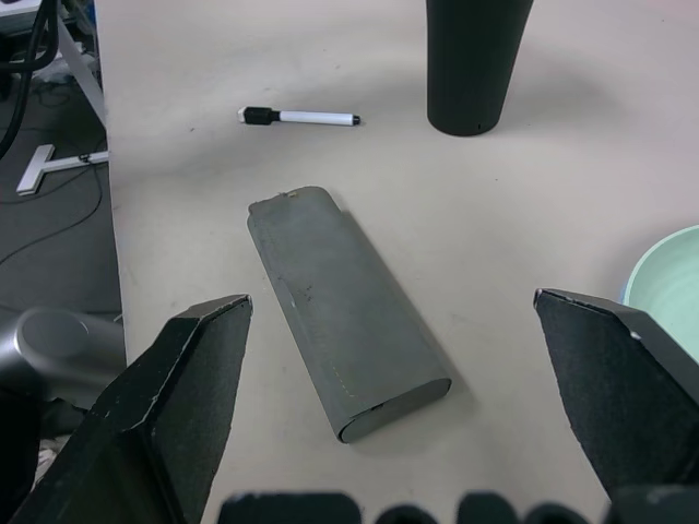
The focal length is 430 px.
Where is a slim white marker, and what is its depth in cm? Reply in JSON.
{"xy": [248, 115], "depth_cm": 37.7}
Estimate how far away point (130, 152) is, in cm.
37.7
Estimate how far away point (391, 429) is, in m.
0.209
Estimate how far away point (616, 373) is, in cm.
7.4
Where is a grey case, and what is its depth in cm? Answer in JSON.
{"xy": [372, 362], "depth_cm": 19.7}
